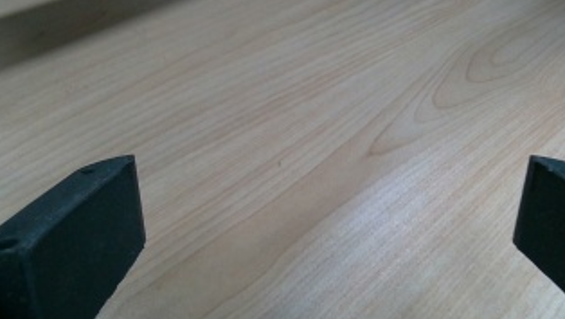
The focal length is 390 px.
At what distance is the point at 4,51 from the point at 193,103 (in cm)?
15.0

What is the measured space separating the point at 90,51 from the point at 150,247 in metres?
0.164

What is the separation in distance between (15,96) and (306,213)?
18.6cm

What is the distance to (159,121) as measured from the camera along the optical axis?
0.208m

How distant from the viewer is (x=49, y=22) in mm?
287

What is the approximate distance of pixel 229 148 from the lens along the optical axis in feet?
0.634

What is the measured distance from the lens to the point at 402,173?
0.179 meters

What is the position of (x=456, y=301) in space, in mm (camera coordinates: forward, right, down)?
(138, 61, 50)

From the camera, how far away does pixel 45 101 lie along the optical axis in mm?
222

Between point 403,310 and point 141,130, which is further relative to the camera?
point 141,130

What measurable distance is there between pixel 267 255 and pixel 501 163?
117mm

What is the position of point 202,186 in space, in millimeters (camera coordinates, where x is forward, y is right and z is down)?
(178, -36, 12)

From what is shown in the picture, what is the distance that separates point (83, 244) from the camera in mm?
70

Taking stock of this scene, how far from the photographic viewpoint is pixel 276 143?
19.5 centimetres

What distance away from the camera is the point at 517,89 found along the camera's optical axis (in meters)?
0.217

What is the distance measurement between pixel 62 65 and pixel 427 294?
24.4cm

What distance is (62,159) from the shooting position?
0.191 meters

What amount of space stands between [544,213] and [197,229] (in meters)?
0.122

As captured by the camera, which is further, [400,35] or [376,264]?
[400,35]

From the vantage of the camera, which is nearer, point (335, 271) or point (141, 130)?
point (335, 271)

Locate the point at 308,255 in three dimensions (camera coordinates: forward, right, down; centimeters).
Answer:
(15.3, 1.0, 3.7)
